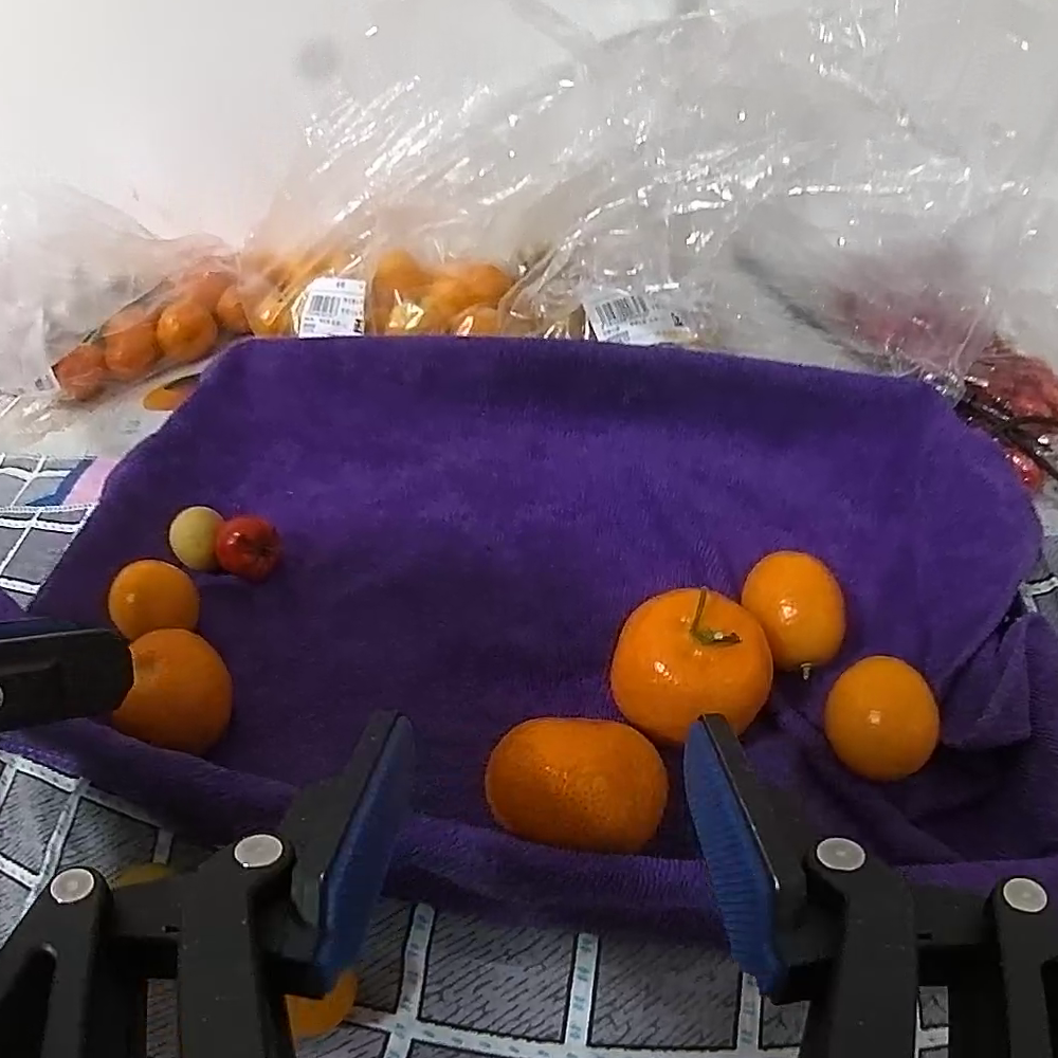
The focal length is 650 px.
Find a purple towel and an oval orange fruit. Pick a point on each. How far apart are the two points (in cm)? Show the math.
Purple towel: pixel (474, 508), depth ≈ 24.3 cm
Oval orange fruit: pixel (575, 785), depth ≈ 13.6 cm
Difference across the image ≈ 7.6 cm
Depth difference = 24.3 − 13.6 = 10.7 cm
Total distance = √(difference across the image² + depth difference²) = √(7.6² + 10.7²) = 13.1 cm
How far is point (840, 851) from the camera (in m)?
0.074
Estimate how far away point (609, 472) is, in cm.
25.2
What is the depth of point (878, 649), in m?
0.191
